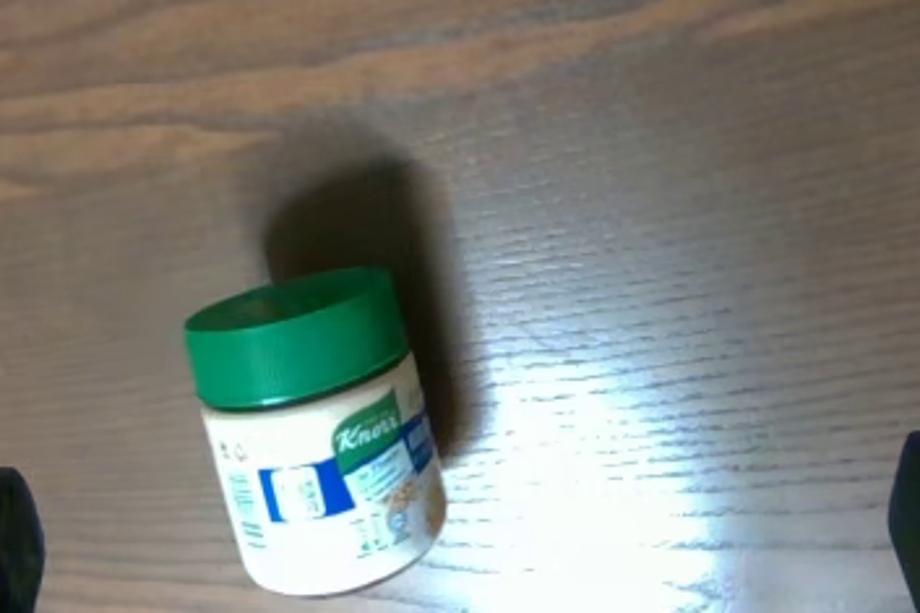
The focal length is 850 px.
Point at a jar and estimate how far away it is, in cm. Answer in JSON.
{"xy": [303, 366], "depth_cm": 23.1}
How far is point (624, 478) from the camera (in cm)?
27.6
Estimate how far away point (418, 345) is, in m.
0.287
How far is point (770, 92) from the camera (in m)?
0.241
